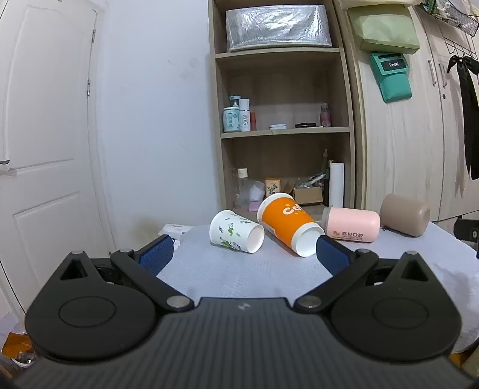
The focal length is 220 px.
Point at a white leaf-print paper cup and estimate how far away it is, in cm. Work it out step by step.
Pixel: (230, 230)
Edges: (210, 223), (263, 239)
Size in pixels = √((263 − 210)² + (239 − 223)²) = 55 px
Real size ≈ 10.0 cm
Depth = focal length × real size / size in pixels = 220 × 10.0 / 55 = 40.0 cm
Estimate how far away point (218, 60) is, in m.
0.741
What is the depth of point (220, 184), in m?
0.806
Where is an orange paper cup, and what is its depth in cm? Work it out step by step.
Pixel: (285, 219)
Edges: (279, 238), (303, 210)
Size in pixels = √((303 − 279)² + (238 − 210)²) = 37 px
Real size ≈ 6.7 cm
Depth = focal length × real size / size in pixels = 220 × 6.7 / 37 = 39.8 cm
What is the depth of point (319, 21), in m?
0.621
